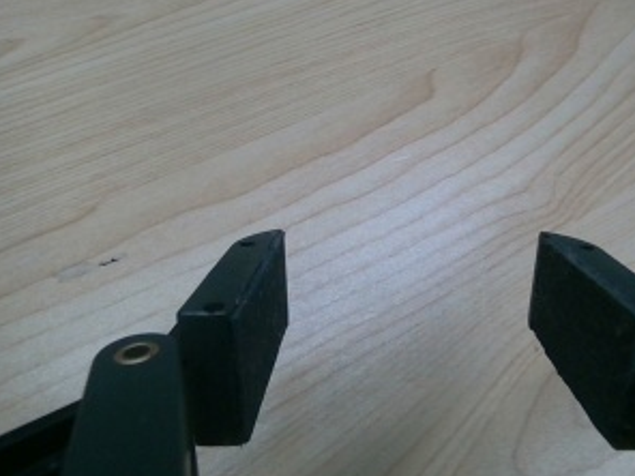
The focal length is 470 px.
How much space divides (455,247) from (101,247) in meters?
0.106

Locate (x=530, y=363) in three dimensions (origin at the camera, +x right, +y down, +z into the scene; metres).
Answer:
(0.058, 0.034, 0.122)

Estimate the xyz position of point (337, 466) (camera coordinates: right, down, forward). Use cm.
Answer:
(0.5, 5.4, 11.0)

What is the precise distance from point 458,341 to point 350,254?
0.132 ft

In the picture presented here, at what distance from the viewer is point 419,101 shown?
17.8cm

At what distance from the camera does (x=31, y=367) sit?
12.4 cm

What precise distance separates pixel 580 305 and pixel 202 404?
66 millimetres

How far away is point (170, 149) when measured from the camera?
16.4 centimetres

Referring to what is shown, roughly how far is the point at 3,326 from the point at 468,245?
0.131 meters

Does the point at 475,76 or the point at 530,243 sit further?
the point at 475,76

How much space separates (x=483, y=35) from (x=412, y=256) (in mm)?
123

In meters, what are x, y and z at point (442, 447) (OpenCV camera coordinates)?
(0.031, 0.051, 0.111)

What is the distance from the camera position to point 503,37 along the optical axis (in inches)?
7.94

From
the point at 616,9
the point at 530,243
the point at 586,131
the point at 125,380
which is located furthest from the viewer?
the point at 616,9

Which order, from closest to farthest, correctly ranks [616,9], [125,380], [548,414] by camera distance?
[125,380] < [548,414] < [616,9]

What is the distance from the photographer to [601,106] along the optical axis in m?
0.178

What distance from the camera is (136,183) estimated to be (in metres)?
0.156

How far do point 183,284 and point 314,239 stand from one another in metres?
0.040

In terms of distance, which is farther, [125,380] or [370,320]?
[370,320]

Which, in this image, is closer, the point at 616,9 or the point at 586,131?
the point at 586,131

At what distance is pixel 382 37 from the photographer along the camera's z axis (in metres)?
0.199

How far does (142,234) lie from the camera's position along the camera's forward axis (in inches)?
5.71

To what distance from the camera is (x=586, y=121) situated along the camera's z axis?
17.3 centimetres
